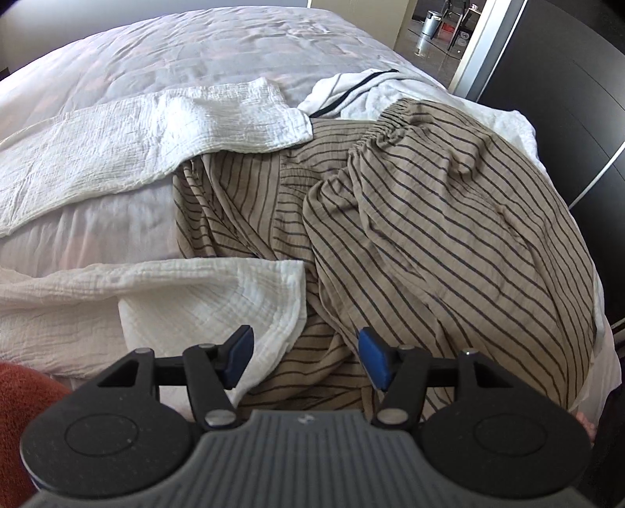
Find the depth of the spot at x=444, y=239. 0.203 m
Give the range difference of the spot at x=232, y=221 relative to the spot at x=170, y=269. 0.059 m
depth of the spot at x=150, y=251 0.264 m
